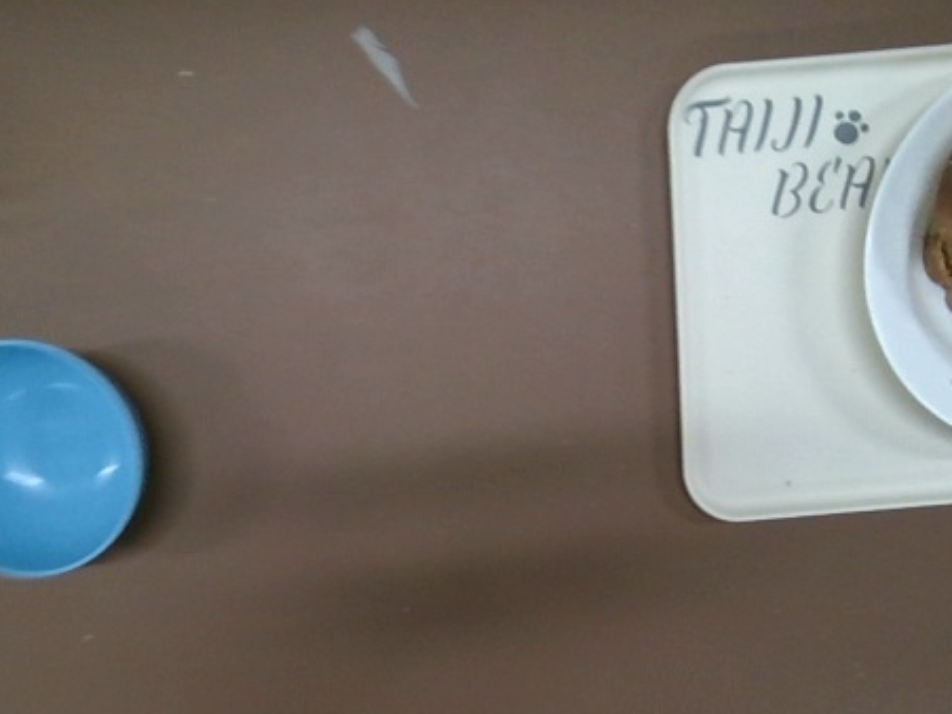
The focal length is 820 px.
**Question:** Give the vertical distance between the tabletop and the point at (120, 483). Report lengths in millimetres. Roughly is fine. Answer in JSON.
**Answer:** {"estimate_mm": 16}

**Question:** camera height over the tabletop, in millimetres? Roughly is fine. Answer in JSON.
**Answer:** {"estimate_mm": 497}

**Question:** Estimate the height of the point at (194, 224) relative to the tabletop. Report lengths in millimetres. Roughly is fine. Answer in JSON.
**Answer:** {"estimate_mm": 0}

